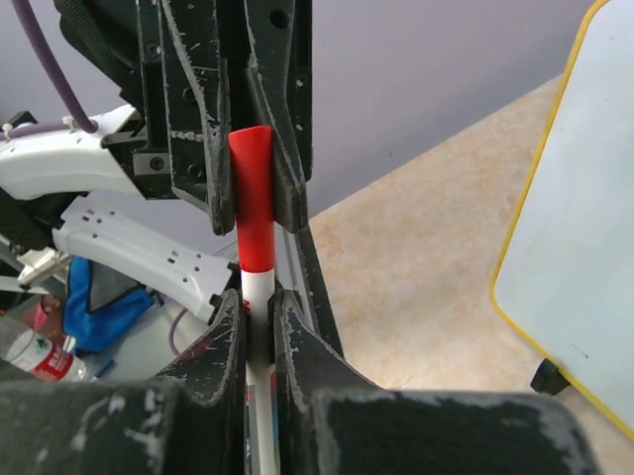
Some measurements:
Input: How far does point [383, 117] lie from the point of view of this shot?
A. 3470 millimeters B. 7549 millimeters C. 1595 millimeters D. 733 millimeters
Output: D
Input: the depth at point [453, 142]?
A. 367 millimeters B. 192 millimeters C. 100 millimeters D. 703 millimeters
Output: D
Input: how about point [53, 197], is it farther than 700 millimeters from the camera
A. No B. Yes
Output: A
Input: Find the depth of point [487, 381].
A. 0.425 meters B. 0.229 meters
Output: A
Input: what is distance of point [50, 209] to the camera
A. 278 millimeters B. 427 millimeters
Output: B
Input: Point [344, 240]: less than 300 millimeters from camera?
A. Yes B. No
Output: B
